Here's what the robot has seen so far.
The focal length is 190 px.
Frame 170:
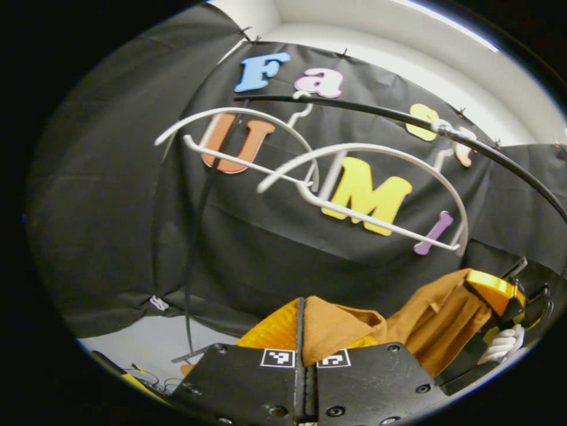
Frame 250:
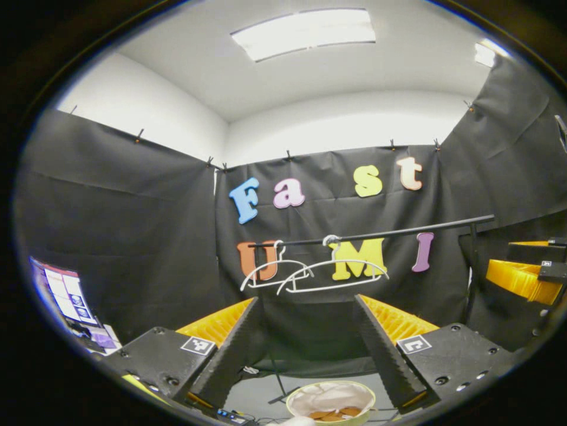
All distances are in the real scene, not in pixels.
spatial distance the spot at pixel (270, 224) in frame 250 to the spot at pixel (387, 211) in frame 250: 742 millimeters
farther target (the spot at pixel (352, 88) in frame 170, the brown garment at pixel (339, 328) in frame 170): The spot at pixel (352, 88) in frame 170
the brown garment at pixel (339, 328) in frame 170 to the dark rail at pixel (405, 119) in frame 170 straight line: 275 millimeters
